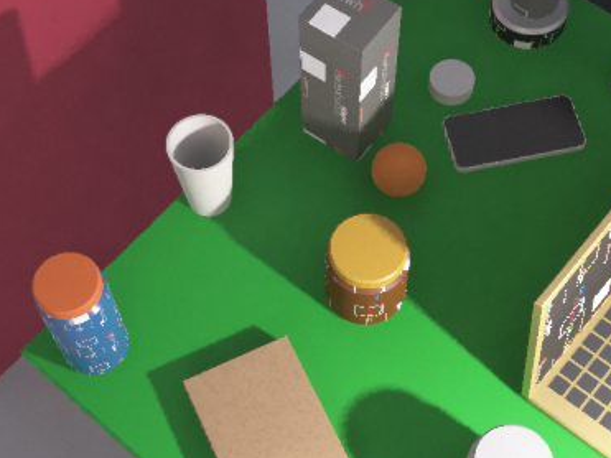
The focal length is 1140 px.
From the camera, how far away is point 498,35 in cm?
130.0

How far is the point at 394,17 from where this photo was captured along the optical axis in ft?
3.550

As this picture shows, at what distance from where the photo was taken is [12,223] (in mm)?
1656

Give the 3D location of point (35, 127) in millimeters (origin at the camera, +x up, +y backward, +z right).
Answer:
(140, -1559, -374)

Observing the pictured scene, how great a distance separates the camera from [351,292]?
1.077 metres

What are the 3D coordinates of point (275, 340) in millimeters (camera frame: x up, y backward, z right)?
(-109, -1111, -29)

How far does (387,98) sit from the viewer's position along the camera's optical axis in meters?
1.200

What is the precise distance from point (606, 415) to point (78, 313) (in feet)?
1.653

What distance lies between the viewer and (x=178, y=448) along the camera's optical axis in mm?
1087

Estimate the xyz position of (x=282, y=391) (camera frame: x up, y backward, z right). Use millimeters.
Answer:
(-156, -1086, -22)

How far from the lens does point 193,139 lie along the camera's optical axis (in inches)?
45.73

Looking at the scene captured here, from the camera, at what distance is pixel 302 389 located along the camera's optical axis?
3.564ft

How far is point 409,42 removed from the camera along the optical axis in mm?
1307
